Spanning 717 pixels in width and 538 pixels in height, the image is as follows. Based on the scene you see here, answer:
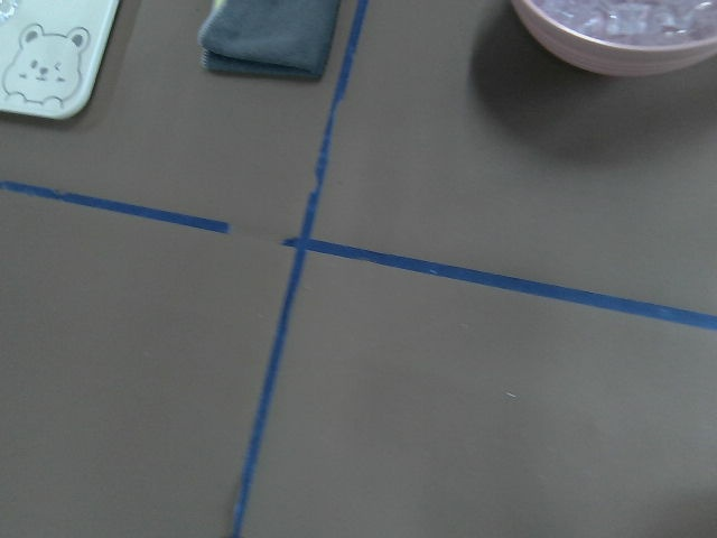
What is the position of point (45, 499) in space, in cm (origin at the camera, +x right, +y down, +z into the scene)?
(-28.2, 20.8, 46.3)

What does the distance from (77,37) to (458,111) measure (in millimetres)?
416

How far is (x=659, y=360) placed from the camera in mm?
369

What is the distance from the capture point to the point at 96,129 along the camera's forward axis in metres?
0.52

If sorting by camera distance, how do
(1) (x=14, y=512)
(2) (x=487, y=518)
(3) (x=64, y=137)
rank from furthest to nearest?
(3) (x=64, y=137)
(1) (x=14, y=512)
(2) (x=487, y=518)

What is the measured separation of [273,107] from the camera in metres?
0.48

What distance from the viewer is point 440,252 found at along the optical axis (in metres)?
0.42

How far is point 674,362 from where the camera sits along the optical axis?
1.200ft

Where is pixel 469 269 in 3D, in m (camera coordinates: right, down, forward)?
(0.087, 0.002, 0.411)

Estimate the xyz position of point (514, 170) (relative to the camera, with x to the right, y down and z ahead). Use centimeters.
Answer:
(12.4, -7.8, 41.7)

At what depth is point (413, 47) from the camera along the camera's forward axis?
0.46 meters

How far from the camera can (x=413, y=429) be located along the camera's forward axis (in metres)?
0.40

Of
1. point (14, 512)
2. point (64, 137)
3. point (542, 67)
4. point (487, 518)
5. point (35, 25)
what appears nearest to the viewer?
point (487, 518)

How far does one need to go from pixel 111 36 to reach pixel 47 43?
0.08 m

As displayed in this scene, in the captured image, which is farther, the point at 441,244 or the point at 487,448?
the point at 441,244

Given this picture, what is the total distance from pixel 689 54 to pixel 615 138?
0.08 meters

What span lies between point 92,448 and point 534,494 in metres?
0.37

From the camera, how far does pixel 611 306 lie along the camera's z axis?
0.38m

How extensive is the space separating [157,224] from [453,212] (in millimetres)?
274

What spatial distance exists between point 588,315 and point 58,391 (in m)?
0.47

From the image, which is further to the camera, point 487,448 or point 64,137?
point 64,137

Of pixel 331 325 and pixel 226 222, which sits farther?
pixel 226 222

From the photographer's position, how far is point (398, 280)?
423 millimetres
